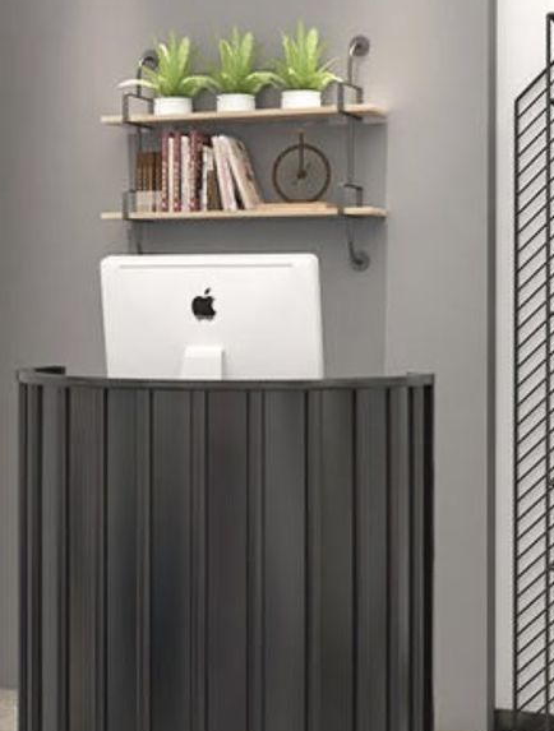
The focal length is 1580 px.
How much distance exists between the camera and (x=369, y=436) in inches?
129

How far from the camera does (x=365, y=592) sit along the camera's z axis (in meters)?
3.29

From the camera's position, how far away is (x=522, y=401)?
4.98 m

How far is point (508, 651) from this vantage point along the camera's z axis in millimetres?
5047

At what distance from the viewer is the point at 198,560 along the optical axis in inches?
126

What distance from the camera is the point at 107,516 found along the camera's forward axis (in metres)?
3.26

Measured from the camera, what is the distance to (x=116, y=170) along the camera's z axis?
5.34 m

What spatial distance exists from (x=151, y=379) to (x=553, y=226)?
6.80 feet

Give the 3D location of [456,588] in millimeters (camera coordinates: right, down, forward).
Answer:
(565, 705, 5009)

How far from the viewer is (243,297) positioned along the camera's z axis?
3.39 m

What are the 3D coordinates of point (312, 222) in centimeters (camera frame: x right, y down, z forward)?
(11, -46, 513)

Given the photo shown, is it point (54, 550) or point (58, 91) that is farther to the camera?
point (58, 91)

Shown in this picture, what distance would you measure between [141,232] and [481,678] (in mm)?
1835

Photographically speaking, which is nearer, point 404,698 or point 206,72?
point 404,698

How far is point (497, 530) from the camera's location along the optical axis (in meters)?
5.03

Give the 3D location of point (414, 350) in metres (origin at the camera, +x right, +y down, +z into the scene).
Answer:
(0.43, -0.05, 5.04)

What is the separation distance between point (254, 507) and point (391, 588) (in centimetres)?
37

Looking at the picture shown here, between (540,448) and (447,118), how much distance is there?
107 centimetres

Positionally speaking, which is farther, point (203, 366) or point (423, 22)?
point (423, 22)

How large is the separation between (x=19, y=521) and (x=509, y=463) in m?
2.01

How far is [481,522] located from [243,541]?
1923 mm
